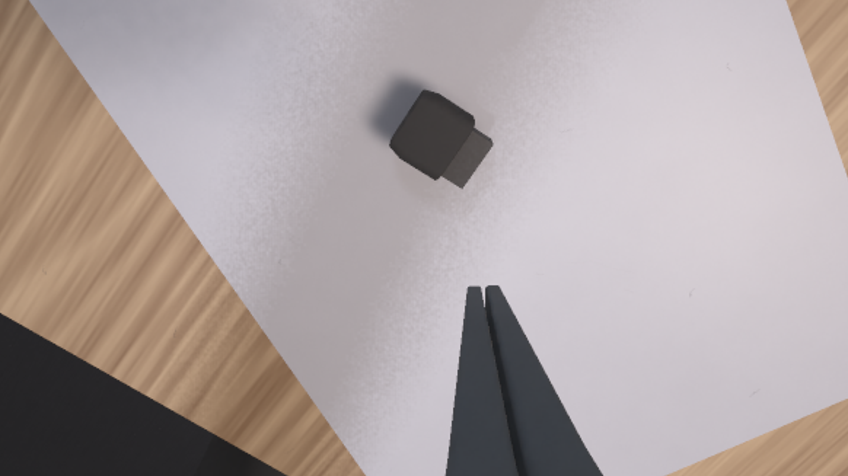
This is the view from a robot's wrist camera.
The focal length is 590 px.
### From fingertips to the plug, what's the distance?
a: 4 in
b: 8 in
a

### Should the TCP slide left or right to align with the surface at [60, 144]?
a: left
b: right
a

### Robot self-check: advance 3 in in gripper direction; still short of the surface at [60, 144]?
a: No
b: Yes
b

